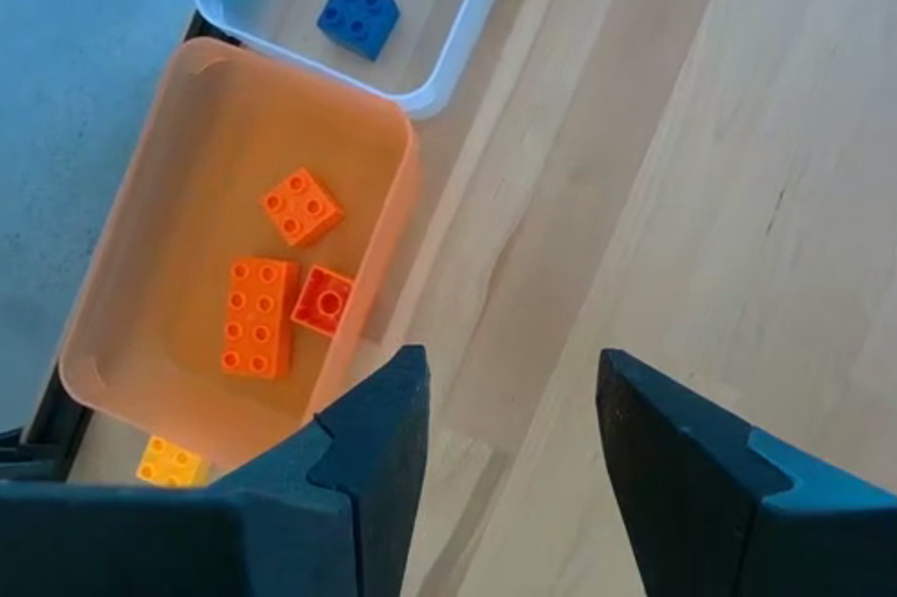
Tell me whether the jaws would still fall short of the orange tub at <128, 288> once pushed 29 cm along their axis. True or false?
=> False
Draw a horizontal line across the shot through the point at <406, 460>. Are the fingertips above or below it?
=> Above
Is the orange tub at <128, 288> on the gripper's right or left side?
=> left
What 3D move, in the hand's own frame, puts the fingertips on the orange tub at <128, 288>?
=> 18.8 cm left, 5.7 cm down and 19.5 cm forward
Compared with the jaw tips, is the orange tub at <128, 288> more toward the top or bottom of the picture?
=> Top
